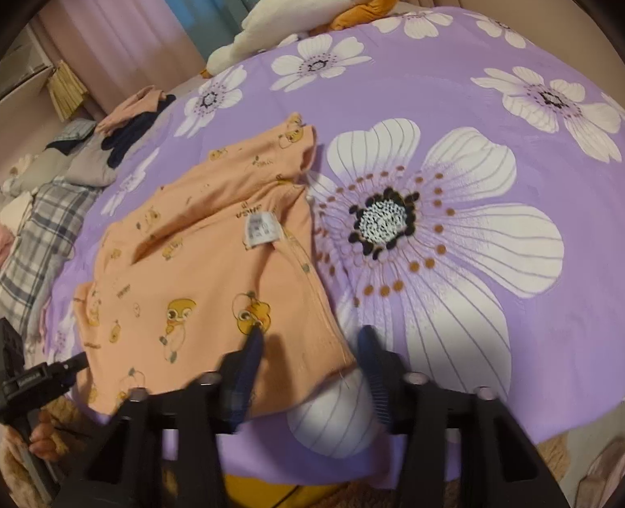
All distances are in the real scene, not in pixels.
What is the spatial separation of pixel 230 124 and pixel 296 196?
0.327m

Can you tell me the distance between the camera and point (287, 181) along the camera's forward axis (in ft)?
0.607

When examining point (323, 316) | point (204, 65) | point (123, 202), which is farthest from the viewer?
point (204, 65)

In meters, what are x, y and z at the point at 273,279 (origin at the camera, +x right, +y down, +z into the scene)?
(-0.023, 0.015, 0.145)

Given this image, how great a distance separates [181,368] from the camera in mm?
124

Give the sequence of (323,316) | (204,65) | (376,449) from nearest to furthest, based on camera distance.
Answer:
1. (376,449)
2. (323,316)
3. (204,65)

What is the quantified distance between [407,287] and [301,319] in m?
0.057

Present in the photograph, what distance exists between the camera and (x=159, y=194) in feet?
1.081

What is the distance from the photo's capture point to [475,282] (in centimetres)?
10.5

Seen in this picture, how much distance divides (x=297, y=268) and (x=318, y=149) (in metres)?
0.139

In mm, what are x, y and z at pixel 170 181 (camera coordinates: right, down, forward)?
(-240, -127, 362)

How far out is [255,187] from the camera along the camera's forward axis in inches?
7.78

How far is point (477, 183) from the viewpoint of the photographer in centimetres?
13.5

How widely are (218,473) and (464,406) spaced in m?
0.076

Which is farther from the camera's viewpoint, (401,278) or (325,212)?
(325,212)

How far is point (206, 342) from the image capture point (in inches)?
5.10

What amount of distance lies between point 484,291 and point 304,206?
0.406 feet

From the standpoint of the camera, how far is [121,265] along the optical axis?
24.4 cm

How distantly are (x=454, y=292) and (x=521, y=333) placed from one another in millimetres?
42

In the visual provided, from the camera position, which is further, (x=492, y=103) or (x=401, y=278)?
(x=492, y=103)

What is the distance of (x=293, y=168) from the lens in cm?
18.1

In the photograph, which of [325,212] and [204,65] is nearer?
[325,212]

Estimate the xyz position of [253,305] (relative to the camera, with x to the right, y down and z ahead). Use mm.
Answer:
(-34, 29, 137)
